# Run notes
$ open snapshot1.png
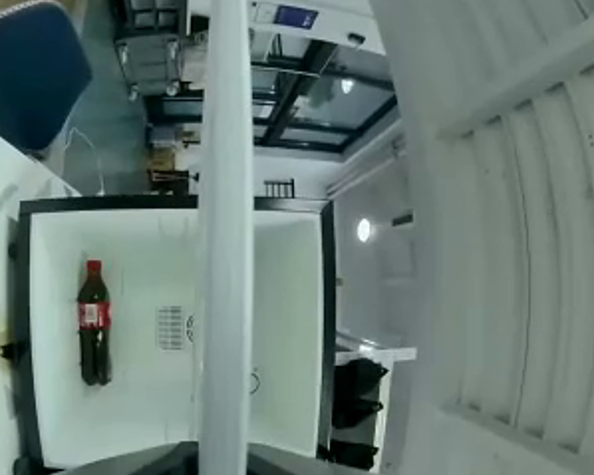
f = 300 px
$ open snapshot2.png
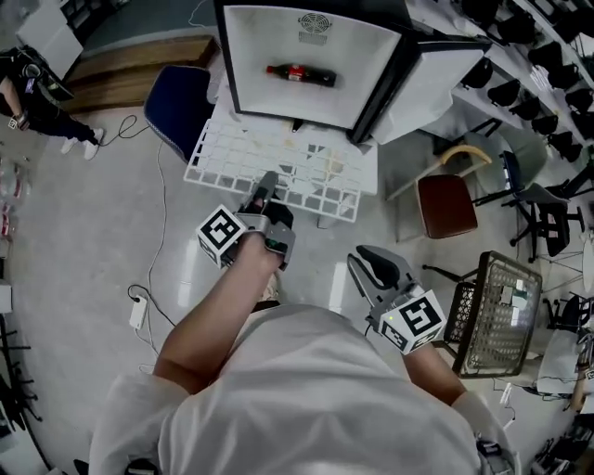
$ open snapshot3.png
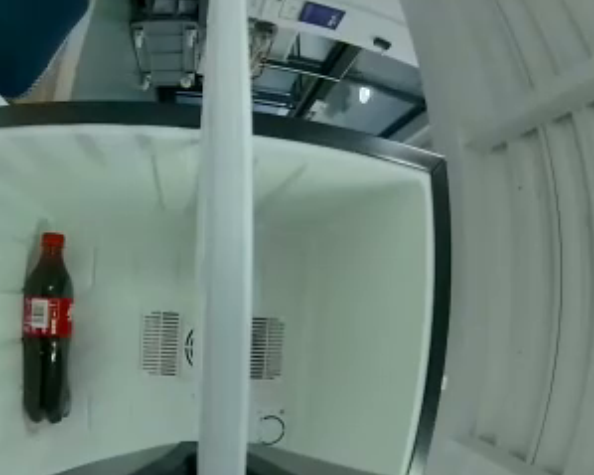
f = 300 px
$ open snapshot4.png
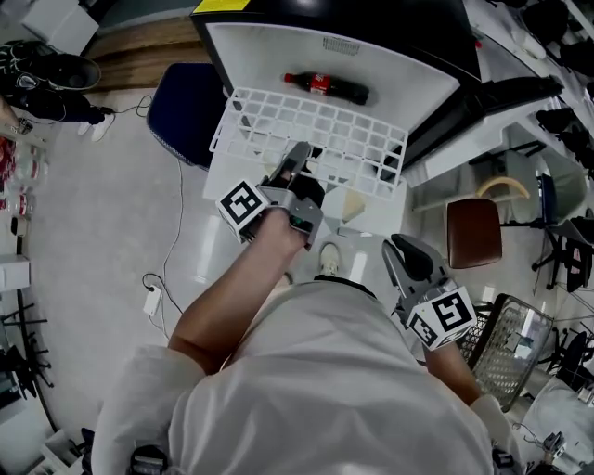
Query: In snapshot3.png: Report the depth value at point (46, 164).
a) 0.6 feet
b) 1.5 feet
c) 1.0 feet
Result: a
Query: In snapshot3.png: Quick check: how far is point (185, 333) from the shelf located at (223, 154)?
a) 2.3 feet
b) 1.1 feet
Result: b
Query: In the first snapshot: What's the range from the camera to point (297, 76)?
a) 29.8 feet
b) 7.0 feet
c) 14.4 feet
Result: c
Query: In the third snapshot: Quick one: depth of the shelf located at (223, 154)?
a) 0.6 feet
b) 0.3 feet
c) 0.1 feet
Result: b
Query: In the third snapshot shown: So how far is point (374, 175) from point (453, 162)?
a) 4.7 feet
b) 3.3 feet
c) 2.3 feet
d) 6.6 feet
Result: d
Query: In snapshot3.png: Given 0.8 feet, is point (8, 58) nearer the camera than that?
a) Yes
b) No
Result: b
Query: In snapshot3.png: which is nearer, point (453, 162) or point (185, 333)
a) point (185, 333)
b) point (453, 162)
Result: a
